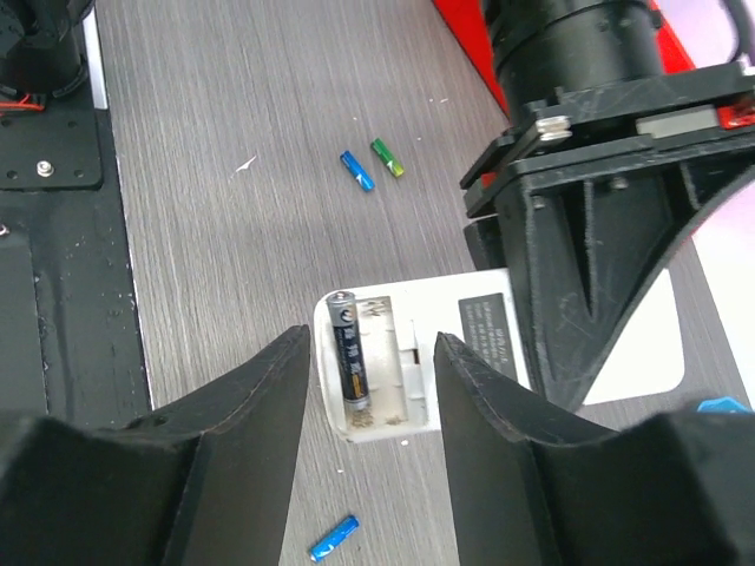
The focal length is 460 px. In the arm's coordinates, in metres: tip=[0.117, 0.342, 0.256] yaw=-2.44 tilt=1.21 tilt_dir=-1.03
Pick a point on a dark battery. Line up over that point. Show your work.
Dark battery: pixel (342, 303)
Going straight down, the gripper lands at: (360, 342)
Gap right in the picture ≈ -0.008 m
Gap up in the picture ≈ 0.012 m
Picture right, in the arm's axes = (cos(yaw), sin(yaw)) = (cos(-2.44), sin(-2.44)) = (-0.764, -0.645)
Picture up, in the arm's axes = (-sin(yaw), cos(yaw)) = (0.645, -0.764)
Move = gap right × picture right + gap up × picture up = -0.008 × (-0.764, -0.645) + 0.012 × (0.645, -0.764) = (0.014, -0.004) m
New position = tip + move = (0.117, 0.342) + (0.014, -0.004) = (0.131, 0.338) m
Distance to move = √(0.014² + (-0.004)²) = 0.015 m
Lined up before moving (within 0.02 m)? 0.015 < 0.02, so yes
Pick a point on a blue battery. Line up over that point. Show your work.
Blue battery: pixel (358, 171)
Going straight down, the gripper lands at: (360, 342)
Gap right in the picture ≈ 0.075 m
Gap up in the picture ≈ 0.204 m
Picture right, in the arm's axes = (cos(yaw), sin(yaw)) = (cos(-2.44), sin(-2.44)) = (-0.764, -0.645)
Picture up, in the arm's axes = (-sin(yaw), cos(yaw)) = (0.645, -0.764)
Move = gap right × picture right + gap up × picture up = 0.075 × (-0.764, -0.645) + 0.204 × (0.645, -0.764) = (0.074, -0.204) m
New position = tip + move = (0.117, 0.342) + (0.074, -0.204) = (0.191, 0.138) m
Distance to move = √(0.074² + (-0.204)²) = 0.217 m
Lined up before moving (within 0.02 m)? 0.217 ≥ 0.02, so no
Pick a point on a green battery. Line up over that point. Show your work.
Green battery: pixel (379, 146)
Going straight down, the gripper lands at: (360, 342)
Gap right in the picture ≈ 0.096 m
Gap up in the picture ≈ 0.237 m
Picture right, in the arm's axes = (cos(yaw), sin(yaw)) = (cos(-2.44), sin(-2.44)) = (-0.764, -0.645)
Picture up, in the arm's axes = (-sin(yaw), cos(yaw)) = (0.645, -0.764)
Move = gap right × picture right + gap up × picture up = 0.096 × (-0.764, -0.645) + 0.237 × (0.645, -0.764) = (0.080, -0.243) m
New position = tip + move = (0.117, 0.342) + (0.080, -0.243) = (0.197, 0.099) m
Distance to move = √(0.080² + (-0.243)²) = 0.256 m
Lined up before moving (within 0.02 m)? 0.256 ≥ 0.02, so no
